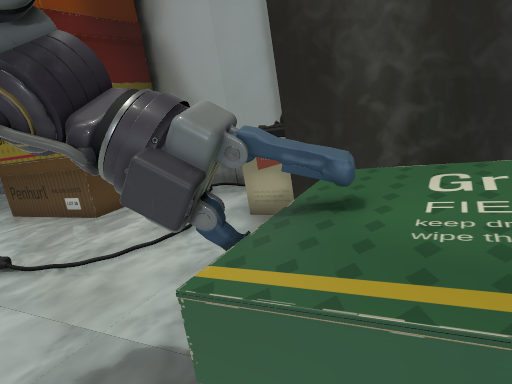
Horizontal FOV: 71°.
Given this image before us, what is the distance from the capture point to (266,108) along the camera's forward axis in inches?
31.94

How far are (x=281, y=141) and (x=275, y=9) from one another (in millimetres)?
253

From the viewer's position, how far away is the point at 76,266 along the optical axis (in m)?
0.502

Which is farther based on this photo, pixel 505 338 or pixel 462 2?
pixel 462 2

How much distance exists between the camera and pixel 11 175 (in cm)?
89.4

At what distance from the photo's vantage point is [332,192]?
238 millimetres

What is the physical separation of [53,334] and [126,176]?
0.789ft

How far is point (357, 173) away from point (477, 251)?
157mm

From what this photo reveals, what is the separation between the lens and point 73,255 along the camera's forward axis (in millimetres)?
553

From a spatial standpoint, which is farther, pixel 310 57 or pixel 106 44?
pixel 106 44

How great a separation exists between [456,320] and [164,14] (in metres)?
0.946

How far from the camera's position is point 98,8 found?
789 millimetres

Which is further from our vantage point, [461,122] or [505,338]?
[461,122]

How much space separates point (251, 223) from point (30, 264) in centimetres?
34.0

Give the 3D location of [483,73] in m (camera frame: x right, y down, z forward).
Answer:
(0.202, -0.105, 0.319)

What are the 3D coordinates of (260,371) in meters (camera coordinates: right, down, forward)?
(0.002, 0.064, 0.127)

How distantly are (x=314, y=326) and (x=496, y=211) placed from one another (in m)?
0.108

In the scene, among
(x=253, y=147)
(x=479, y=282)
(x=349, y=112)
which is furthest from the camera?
(x=349, y=112)

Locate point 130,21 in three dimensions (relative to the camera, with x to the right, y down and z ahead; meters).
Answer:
(-0.302, -0.410, 0.866)

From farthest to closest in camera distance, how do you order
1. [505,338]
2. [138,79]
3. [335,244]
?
1. [138,79]
2. [335,244]
3. [505,338]

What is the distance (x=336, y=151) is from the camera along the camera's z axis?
0.663 feet

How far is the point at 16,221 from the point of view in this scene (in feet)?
2.882

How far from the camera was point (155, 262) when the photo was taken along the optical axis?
0.471m
